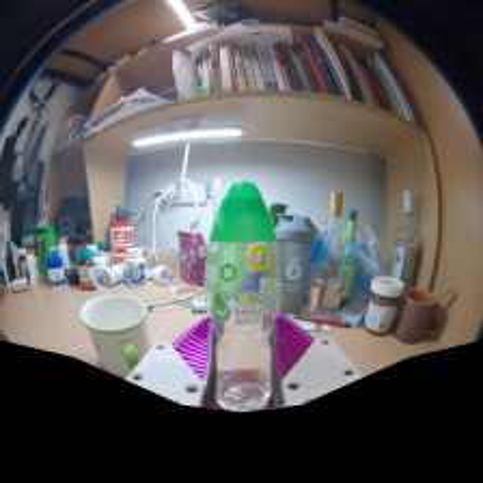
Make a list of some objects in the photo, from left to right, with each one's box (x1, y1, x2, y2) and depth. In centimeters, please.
white mug: [80, 295, 151, 377]; 21.2 cm
white light tube: [132, 129, 244, 147]; 39.4 cm
gray shaker bottle: [276, 213, 317, 315]; 36.3 cm

